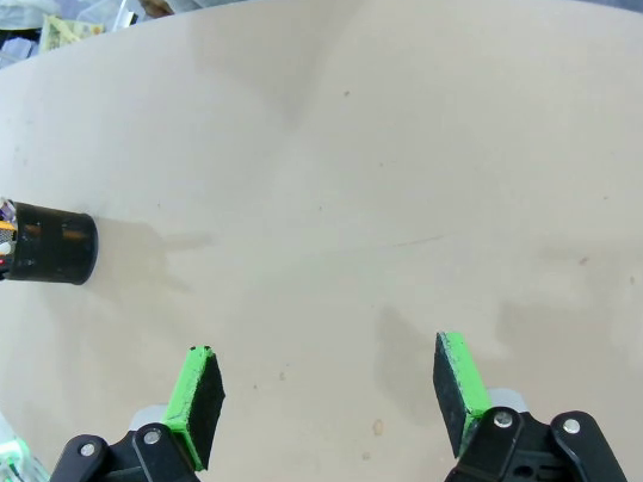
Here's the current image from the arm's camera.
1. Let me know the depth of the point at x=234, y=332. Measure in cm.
The point at x=234, y=332 sits about 31.6 cm away.
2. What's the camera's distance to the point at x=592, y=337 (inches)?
The camera is 8.2 in from the point at x=592, y=337.
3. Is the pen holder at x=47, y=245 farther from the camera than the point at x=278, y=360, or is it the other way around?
I think the pen holder at x=47, y=245.
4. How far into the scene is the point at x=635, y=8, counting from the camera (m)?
About 0.888 m.
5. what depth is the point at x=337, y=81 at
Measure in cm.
That's 30.2 cm.
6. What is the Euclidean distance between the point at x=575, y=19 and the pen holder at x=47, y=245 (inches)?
Roughly 18.7 in in a straight line.
